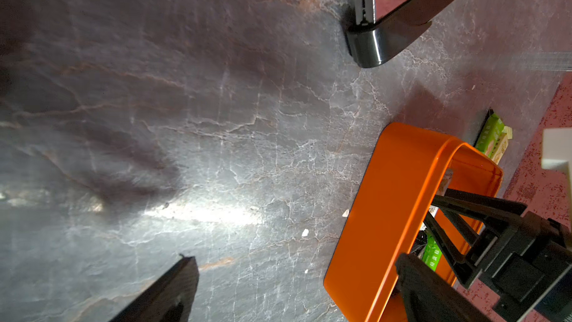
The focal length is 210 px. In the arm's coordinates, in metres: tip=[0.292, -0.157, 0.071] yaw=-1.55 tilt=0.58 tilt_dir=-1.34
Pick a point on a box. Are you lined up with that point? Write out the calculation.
Box: pixel (390, 188)
Where the gripper would land: (249, 197)
Gap right in the picture ~ 0.115 m
Gap up in the picture ~ -0.014 m (measured parallel to the ground, though from here the point appears above the landing spot)
Picture right, in the arm's axes = (cos(yaw), sin(yaw)) = (cos(-1.55), sin(-1.55)) = (0.021, -1.000)
Picture up, in the arm's axes = (-sin(yaw), cos(yaw)) = (1.000, 0.021)
Move = gap right * picture right + gap up * picture up = 0.115 * (0.021, -1.000) + (-0.014) * (1.000, 0.021) = (-0.012, -0.115) m
New position = tip + move = (0.292, -0.157) + (-0.012, -0.115) = (0.280, -0.272) m
Distance to move = sqrt((-0.012)**2 + (-0.115)**2) = 0.116 m
Lined up (within 0.02 m)? 0.116 >= 0.02, so no
